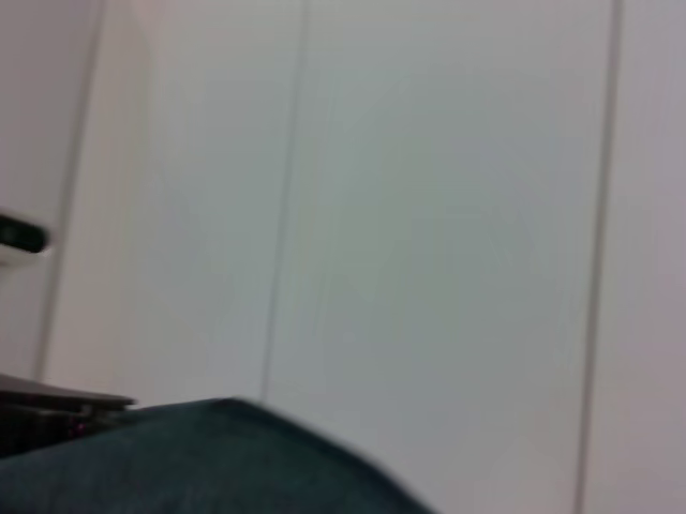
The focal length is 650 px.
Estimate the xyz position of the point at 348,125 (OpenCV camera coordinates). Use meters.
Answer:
(-0.002, -0.139, 0.671)

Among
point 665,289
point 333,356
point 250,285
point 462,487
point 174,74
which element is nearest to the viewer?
point 665,289

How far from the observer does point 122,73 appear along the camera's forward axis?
1.155 metres

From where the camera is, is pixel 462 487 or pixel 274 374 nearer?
pixel 462 487

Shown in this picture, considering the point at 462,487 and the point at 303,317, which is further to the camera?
the point at 303,317

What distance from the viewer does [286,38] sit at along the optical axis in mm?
775

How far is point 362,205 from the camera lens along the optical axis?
64.1 cm

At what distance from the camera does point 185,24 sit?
0.982m

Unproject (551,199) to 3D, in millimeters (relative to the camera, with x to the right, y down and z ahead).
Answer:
(152, -46, 494)

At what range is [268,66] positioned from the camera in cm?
79.8

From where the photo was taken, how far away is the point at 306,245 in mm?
699

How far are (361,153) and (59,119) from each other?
0.910 meters

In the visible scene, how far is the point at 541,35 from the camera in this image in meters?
0.514

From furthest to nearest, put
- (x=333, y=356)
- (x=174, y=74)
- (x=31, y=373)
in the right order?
1. (x=31, y=373)
2. (x=174, y=74)
3. (x=333, y=356)

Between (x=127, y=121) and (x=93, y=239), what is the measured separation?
0.218 m

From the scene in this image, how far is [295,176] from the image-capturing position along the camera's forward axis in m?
0.730

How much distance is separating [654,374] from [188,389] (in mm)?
585

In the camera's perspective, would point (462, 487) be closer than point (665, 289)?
No

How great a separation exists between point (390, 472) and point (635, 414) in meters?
0.218

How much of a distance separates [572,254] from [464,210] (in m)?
0.105

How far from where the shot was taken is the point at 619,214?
0.457 meters

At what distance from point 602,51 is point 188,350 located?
0.611 m

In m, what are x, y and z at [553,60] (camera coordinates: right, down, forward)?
(0.157, -0.154, 0.505)
